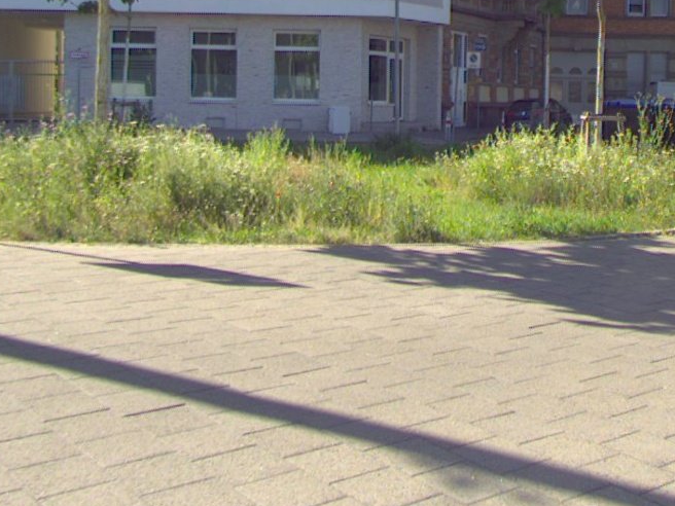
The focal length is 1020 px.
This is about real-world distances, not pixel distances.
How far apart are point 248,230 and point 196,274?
6.24 feet

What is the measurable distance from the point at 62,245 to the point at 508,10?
3563 centimetres

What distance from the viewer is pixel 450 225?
9793 mm

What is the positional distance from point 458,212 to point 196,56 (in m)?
28.4

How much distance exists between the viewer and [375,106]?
35.3 meters

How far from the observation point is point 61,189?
32.4 ft

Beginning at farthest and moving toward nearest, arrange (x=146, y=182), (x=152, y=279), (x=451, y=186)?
(x=451, y=186) > (x=146, y=182) > (x=152, y=279)

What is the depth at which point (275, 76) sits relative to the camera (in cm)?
3455

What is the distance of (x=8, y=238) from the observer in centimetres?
876

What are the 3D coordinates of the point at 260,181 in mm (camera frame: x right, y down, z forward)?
(-775, -712, 10553)

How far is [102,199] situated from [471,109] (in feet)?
103

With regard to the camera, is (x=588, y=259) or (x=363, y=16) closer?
(x=588, y=259)

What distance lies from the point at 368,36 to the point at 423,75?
134 inches

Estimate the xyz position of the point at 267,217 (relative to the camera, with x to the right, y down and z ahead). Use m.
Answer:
(-0.66, -0.34, 9.84)

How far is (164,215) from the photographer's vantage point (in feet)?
32.1

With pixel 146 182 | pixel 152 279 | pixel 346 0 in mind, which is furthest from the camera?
pixel 346 0

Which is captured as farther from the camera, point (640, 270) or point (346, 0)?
point (346, 0)

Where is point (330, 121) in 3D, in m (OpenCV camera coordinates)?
(-0.20, -4.25, 34.28)

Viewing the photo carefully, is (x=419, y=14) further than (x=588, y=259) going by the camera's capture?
Yes

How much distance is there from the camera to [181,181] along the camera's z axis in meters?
10.0

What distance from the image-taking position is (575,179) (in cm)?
1194

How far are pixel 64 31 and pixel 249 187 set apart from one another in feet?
85.4

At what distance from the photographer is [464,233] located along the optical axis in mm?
9516
